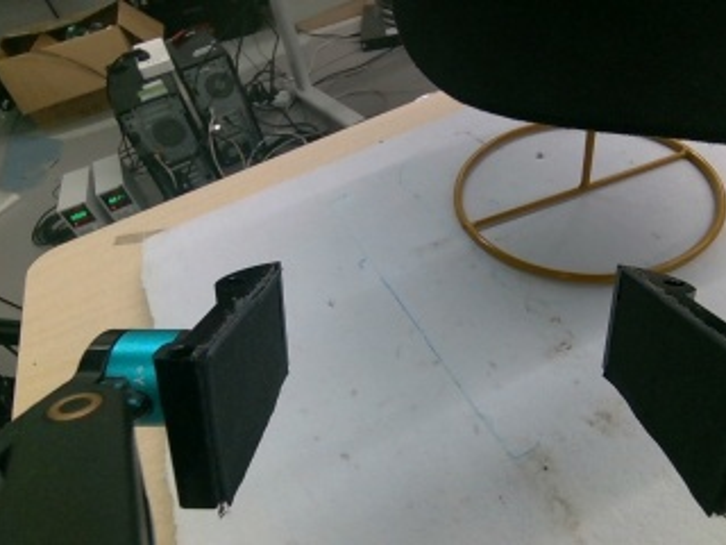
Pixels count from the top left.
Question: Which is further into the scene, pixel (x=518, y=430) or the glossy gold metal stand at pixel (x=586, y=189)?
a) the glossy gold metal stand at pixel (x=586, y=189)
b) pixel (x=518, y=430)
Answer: a)

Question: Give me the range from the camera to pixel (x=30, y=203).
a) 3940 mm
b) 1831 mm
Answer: b)

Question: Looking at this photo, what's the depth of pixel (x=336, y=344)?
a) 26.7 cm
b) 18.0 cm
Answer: a)

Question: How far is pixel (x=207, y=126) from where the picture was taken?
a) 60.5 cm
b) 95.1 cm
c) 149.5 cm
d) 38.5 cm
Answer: c)

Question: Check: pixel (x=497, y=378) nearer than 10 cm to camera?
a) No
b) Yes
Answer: a)

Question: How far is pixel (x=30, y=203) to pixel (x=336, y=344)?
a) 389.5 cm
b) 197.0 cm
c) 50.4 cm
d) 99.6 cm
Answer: b)

